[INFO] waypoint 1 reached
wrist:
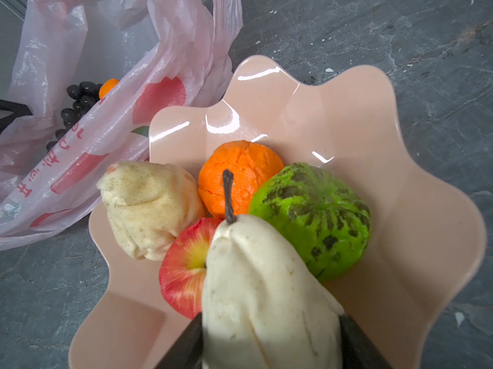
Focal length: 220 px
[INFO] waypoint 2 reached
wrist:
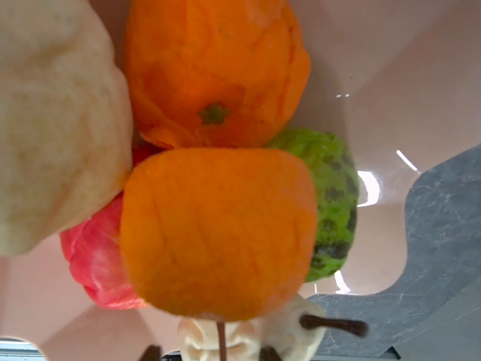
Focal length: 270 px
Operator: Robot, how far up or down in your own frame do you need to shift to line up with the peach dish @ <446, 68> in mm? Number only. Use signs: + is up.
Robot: +85
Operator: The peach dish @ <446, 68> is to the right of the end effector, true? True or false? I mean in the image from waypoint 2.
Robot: True
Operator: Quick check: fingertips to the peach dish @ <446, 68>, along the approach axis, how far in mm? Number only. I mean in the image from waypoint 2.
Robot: 54
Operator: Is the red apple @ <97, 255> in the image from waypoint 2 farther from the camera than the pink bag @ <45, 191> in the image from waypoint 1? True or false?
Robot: False
